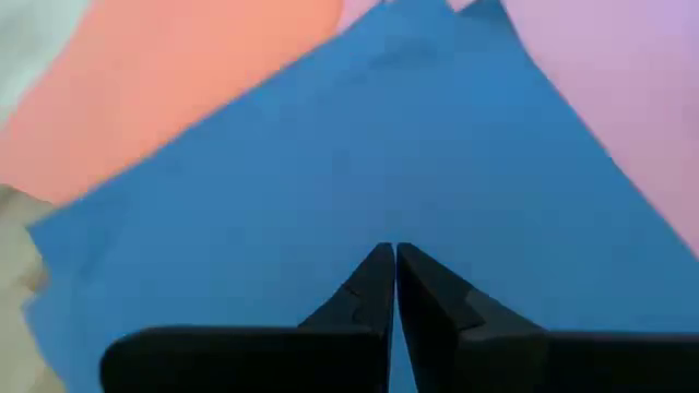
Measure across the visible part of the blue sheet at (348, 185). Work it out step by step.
Actual size ≈ 27.7 cm
Edges: (52, 215), (611, 159)
Size in pixels = √((611 - 52)² + (215 - 159)²) = 562 px
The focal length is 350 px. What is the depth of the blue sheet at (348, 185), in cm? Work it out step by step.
Distance = focal length · actual size / size in pixels = 350 · 27.7 / 562 = 17.3 cm
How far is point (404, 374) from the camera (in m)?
0.151
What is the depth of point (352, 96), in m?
0.182
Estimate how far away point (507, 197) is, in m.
0.164
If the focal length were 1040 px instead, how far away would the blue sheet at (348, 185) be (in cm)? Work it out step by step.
Distance = focal length · actual size / size in pixels = 1040 · 27.7 / 562 = 51.3 cm
